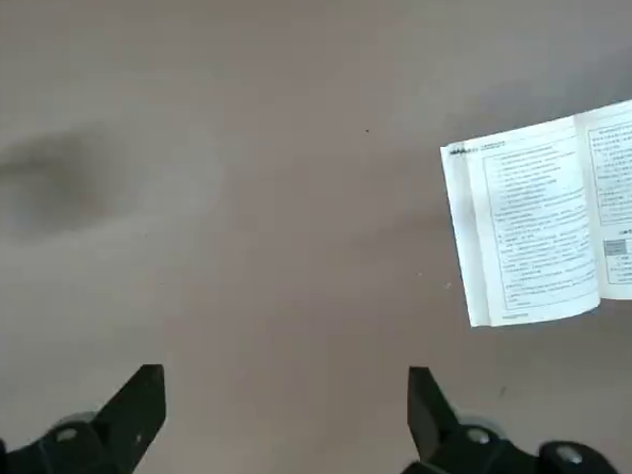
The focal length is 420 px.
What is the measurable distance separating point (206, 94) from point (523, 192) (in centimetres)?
39.3

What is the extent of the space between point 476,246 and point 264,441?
385 millimetres

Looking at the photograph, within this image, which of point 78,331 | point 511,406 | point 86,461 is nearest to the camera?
point 86,461

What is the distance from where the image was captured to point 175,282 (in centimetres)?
52.4

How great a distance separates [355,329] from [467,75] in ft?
1.133

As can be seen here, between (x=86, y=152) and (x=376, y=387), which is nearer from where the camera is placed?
(x=86, y=152)

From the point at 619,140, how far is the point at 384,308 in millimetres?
344

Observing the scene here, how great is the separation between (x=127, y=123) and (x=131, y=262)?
172mm

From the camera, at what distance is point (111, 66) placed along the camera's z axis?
48.1cm

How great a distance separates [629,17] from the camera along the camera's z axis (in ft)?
1.618

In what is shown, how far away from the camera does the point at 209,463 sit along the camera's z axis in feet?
1.859

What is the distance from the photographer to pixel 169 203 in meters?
0.509

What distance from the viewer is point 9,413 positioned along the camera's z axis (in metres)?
0.545

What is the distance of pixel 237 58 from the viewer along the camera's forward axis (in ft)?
1.590

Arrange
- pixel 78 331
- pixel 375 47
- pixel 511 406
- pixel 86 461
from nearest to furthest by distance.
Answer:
pixel 86 461 → pixel 375 47 → pixel 78 331 → pixel 511 406

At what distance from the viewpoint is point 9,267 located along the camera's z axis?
513 millimetres

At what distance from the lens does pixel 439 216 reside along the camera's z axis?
0.524m

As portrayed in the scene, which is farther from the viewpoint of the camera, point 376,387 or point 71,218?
point 376,387

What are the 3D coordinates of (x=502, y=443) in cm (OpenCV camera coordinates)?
(4.3, 4.7, 9.4)

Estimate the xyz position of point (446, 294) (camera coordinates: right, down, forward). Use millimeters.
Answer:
(169, 75, 540)

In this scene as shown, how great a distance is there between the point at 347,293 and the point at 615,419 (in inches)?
16.52

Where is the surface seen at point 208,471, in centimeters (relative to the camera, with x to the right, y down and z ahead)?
(-15.0, 32.7, 56.9)

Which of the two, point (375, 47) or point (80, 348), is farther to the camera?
point (80, 348)
